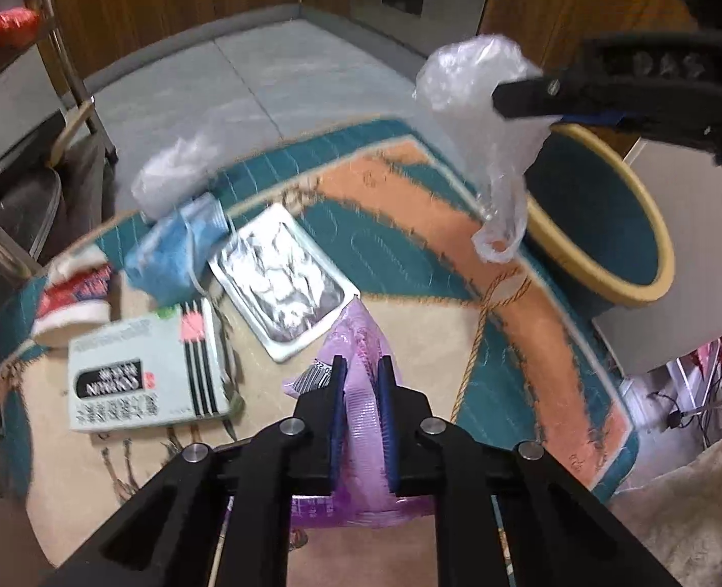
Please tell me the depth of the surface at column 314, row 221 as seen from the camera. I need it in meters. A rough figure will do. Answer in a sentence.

The depth at the surface at column 314, row 221 is 0.23 metres.

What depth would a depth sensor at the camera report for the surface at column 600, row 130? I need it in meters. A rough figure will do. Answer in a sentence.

The surface at column 600, row 130 has a depth from the camera of 0.38 metres.

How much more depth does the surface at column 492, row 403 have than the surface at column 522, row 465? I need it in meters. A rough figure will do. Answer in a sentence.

The camera's distance to the surface at column 492, row 403 is greater than its distance to the surface at column 522, row 465 by 0.12 metres.

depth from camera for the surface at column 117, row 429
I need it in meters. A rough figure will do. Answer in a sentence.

From the lens, the surface at column 117, row 429 is about 0.14 metres away.

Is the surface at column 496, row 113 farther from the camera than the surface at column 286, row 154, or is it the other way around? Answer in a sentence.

Between the surface at column 496, row 113 and the surface at column 286, row 154, the more distant from the lens is the surface at column 286, row 154.

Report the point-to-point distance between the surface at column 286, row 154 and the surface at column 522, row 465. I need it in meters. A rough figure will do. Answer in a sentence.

distance from the surface at column 286, row 154 to the surface at column 522, row 465 is roughly 0.28 metres

